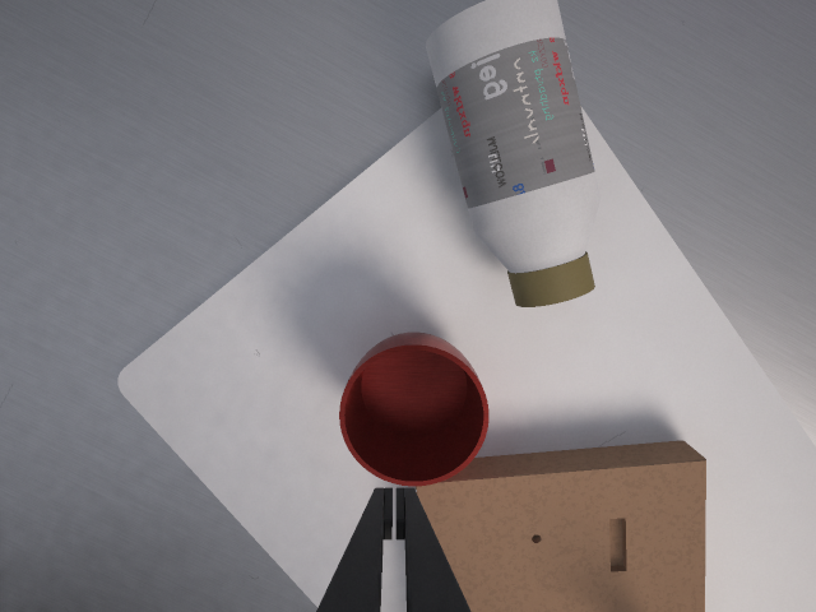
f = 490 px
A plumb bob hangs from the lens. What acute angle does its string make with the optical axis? Around 10 degrees.
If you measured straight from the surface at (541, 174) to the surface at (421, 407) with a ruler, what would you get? Around 10.9 cm.
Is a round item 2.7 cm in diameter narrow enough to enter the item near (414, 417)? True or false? True.
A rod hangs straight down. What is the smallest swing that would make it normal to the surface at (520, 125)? Around 8 degrees.
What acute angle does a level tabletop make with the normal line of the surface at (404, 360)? Around 90 degrees.
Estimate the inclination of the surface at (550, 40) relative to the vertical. Around 56 degrees.
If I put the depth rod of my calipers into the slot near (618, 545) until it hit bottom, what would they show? Around 0.4 cm.
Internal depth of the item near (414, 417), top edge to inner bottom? Around 3.2 cm.
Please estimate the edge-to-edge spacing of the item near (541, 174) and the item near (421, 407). Around 2.8 cm.
